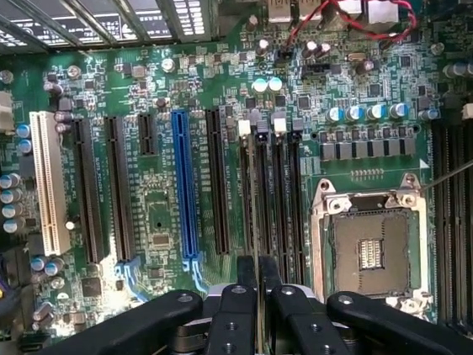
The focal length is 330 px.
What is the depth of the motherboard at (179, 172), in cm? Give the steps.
Actual size ≈ 27.5 cm
Endpoints: (3, 181), (437, 161)
Size in pixels = √((437 − 3)² + (181 − 161)²) = 434 px
Depth = focal length × actual size ÷ size in pixels = 330 × 27.5 ÷ 434 = 20.9 cm
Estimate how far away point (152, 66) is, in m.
0.207
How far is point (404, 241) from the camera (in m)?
0.217
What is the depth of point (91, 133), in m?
0.209
